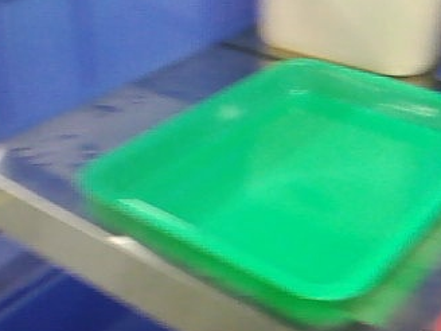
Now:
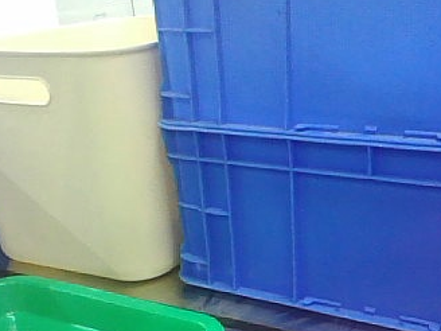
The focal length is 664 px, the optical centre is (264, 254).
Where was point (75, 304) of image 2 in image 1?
[364, 90]
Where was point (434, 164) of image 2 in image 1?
out of view
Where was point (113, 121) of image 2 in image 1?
out of view
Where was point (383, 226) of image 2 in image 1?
out of view
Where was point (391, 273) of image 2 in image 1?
out of view
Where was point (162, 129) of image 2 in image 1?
out of view
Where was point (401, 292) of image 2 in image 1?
out of view
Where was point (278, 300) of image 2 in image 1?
out of view
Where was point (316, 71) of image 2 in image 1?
out of view
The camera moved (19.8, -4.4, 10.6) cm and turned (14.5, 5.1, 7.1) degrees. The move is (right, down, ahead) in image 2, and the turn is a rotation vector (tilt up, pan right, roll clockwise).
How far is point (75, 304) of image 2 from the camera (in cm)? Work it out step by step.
Same point in image 1: (364, 90)
Lens distortion: small
Without the rotation = (364, 90) rotated by (-14.5, -5.1, -7.1) degrees = (292, 255)
Parallax in x = 292 - 75 = 217 px
Pixels from centre = 292 - 264 = 28 px
Depth = (focal length * move right - pixels from centre * move ahead) / parallax = (664 * 19.8 - 28 * 10.6) / 217 = (13147.2 - 296.8) / 217 = 12850.4 / 217 = 59.2 cm
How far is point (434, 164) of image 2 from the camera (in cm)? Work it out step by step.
Same point in image 1: out of view, so can't triangulate
Depth by eye ≈ 49.4 cm
